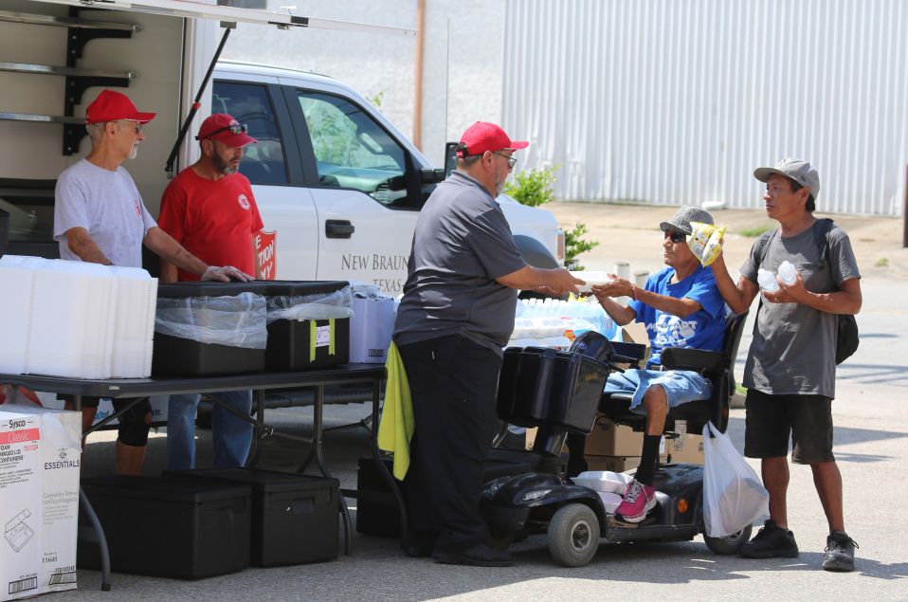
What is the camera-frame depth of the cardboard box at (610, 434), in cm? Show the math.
Opposite edges: (586, 438), (643, 438)
True size across the view ≈ 31.4 cm
Size in the image = 643 − 586 = 57 px
Focal length ≈ 2720 px
Depth = focal length × true size ÷ size in the image = 2720 × 31.4 ÷ 57 = 1498.4 cm
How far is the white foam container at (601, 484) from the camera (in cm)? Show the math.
Opposite edges: (571, 478), (628, 484)
True size across the view ≈ 26.5 cm
Size in the image = √((628 − 571)² + (484 − 478)²) = 57 px
Depth = focal length × true size ÷ size in the image = 2720 × 26.5 ÷ 57 = 1264.6 cm
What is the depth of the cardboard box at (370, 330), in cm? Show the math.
Opposite edges: (372, 298), (372, 363)
True size across the view ≈ 30.8 cm
Size in the image = 363 − 298 = 65 px
Depth = focal length × true size ÷ size in the image = 2720 × 30.8 ÷ 65 = 1288.9 cm
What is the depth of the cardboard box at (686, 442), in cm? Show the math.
Opposite edges: (683, 420), (683, 463)
True size across the view ≈ 24.7 cm
Size in the image = 463 − 420 = 43 px
Depth = focal length × true size ÷ size in the image = 2720 × 24.7 ÷ 43 = 1562.4 cm
